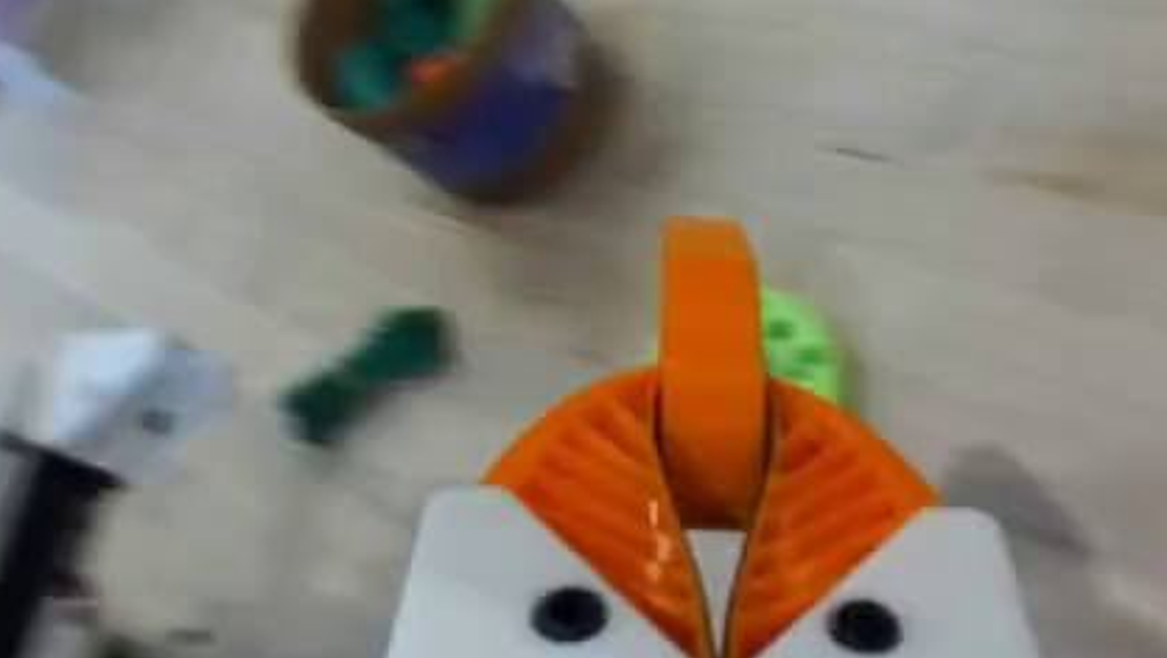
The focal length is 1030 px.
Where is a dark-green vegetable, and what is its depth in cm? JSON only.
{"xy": [368, 373], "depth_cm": 52.7}
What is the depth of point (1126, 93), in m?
0.42
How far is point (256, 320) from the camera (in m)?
0.61
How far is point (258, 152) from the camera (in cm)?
67.3
